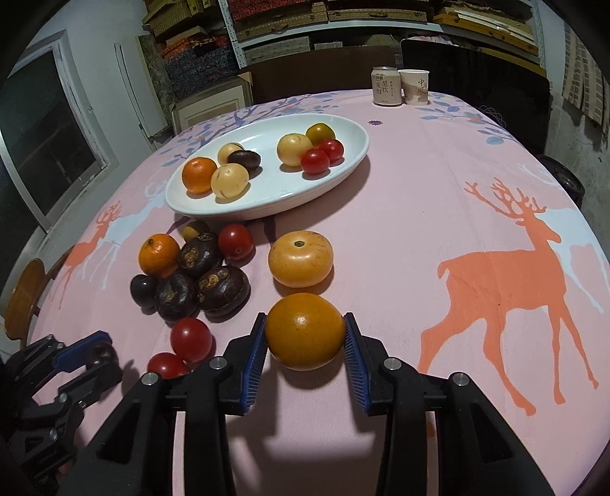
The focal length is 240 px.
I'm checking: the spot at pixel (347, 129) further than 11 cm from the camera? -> yes
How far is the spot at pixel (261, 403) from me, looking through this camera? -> 12 cm
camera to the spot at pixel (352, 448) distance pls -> 9 cm
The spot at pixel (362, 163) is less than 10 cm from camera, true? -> no
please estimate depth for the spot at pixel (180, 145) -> 49 cm
